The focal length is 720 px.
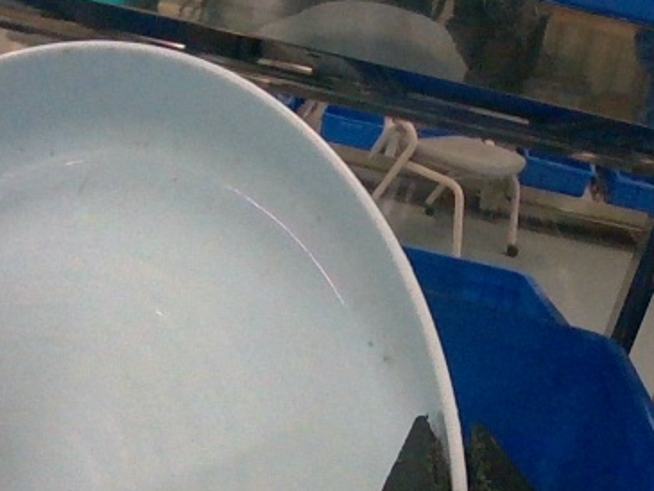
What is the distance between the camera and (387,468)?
10.0 cm

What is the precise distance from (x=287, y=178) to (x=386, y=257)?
1.21 inches

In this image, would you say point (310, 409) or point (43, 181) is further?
point (43, 181)

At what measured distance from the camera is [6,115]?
0.473ft

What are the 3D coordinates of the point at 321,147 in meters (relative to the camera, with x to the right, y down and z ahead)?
(-0.001, -0.014, 0.107)

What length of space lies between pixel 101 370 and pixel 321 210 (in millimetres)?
53

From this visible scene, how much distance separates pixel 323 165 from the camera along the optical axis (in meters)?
0.109

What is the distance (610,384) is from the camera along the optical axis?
605 millimetres

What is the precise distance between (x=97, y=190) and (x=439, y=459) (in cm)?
9.0

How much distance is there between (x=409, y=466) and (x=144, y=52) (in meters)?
0.083

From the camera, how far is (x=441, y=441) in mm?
88

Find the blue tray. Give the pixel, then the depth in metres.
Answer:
(567, 427), 0.667 metres

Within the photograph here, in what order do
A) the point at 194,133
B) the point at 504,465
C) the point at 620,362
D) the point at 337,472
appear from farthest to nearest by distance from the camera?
the point at 620,362
the point at 194,133
the point at 337,472
the point at 504,465

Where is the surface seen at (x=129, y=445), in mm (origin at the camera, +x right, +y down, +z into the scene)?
(-34, 35, 126)

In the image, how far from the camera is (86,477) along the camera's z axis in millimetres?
127

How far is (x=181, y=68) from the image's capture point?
0.124 metres

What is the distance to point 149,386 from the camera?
0.129 meters

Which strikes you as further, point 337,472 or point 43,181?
point 43,181
